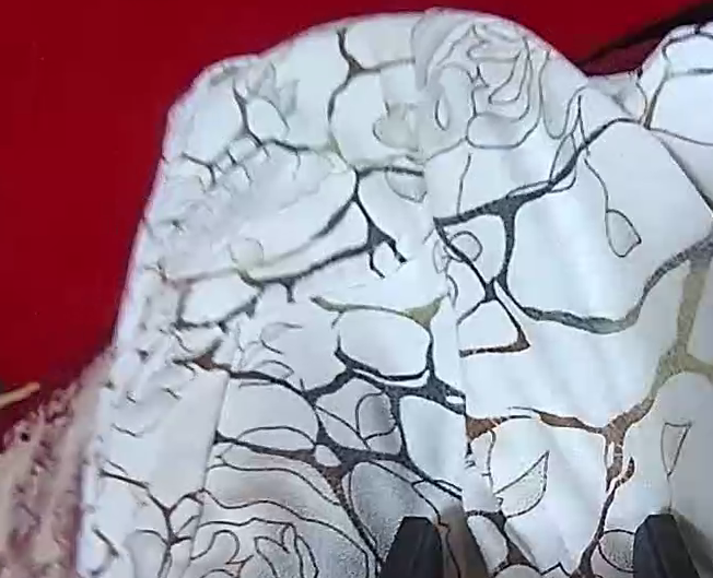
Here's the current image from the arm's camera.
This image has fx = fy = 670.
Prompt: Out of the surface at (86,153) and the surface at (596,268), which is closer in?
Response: surface at (596,268)

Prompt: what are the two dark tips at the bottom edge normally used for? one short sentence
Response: They look like gripper fingertips, used for grasping and holding objects.

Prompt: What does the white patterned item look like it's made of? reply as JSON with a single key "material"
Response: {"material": "fabric"}

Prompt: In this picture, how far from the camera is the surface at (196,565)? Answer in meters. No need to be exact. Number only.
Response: 0.11

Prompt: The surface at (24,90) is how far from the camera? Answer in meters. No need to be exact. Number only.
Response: 0.62

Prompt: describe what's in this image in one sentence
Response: A white cloth with dark crackle-like lines and outlined flowers and leaves lies against a red background, with two dark gripper tips at the bottom edge.

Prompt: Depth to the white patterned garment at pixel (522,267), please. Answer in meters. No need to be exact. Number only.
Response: 0.11

